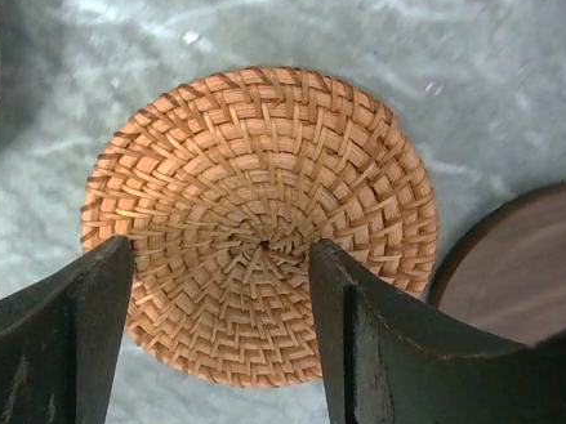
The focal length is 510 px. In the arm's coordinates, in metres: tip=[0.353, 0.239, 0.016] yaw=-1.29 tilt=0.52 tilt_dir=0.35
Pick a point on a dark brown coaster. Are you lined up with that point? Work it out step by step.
Dark brown coaster: at (552, 260)
Spot straight below the gripper: (229, 239)
Gap right in the picture ≈ 0.098 m
Gap up in the picture ≈ -0.006 m
Picture right, in the arm's axes = (cos(yaw), sin(yaw)) = (cos(-1.29), sin(-1.29)) = (0.277, -0.961)
Picture up, in the arm's axes = (-sin(yaw), cos(yaw)) = (0.961, 0.277)
Move = gap right × picture right + gap up × picture up = 0.098 × (0.277, -0.961) + (-0.006) × (0.961, 0.277) = (0.021, -0.096) m
Goal = tip + move = (0.353, 0.239) + (0.021, -0.096) = (0.374, 0.143) m
Distance to move = √(0.021² + (-0.096)²) = 0.098 m
Lined up (within 0.02 m)? 0.098 ≥ 0.02, so no
